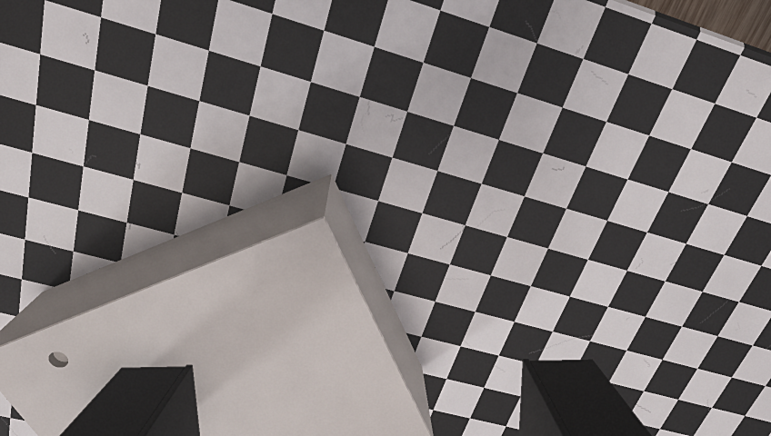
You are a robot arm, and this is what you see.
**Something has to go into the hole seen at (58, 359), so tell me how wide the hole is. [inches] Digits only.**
0.3

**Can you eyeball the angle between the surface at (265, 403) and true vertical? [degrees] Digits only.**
90

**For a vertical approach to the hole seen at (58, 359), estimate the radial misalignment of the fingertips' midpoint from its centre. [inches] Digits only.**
5.2

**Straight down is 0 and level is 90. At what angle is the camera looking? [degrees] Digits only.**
22

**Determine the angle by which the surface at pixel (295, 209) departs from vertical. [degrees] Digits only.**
0

